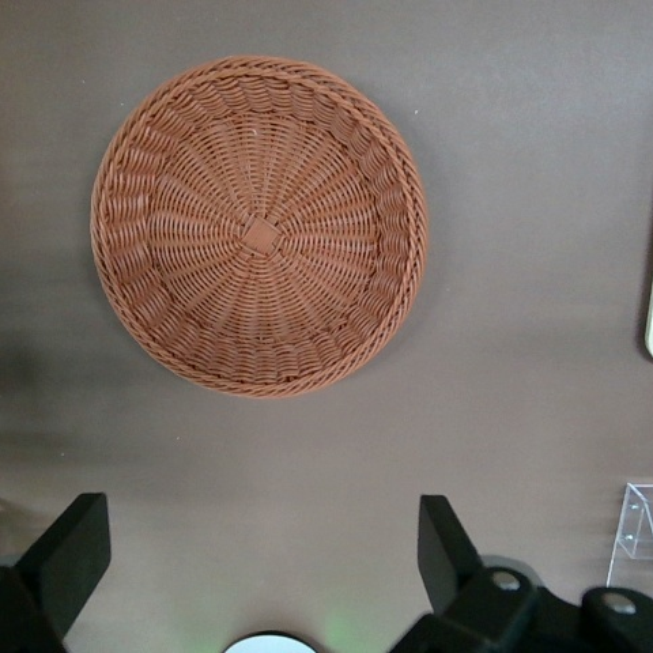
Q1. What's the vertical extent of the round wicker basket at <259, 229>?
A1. 59 mm

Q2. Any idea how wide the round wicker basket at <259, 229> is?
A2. 290 mm

